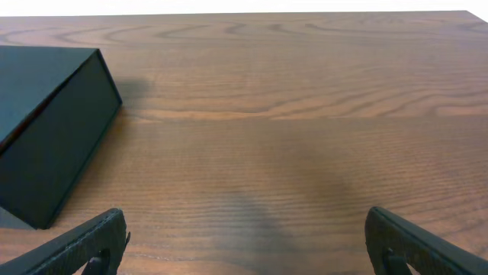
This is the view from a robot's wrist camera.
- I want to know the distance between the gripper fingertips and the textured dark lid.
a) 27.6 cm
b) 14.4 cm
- a) 27.6 cm
